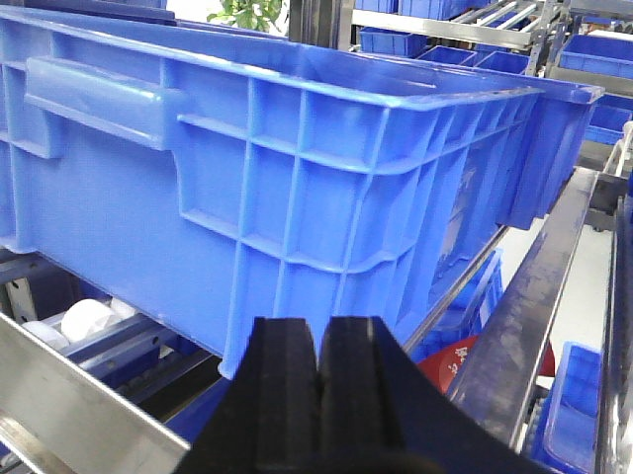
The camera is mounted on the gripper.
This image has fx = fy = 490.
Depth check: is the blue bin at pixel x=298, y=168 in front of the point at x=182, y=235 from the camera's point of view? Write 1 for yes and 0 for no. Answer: 1
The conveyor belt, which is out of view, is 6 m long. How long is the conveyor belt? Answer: 6 m
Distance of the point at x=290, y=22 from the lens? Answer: around 28.1 in
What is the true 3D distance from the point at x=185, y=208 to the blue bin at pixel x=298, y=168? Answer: around 3.0 in
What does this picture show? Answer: A large blue plastic bin sits on metal rails, with more blue bins and racks behind it and dark gripper fingers at the bottom edge.
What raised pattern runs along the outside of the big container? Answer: Vertical ribs
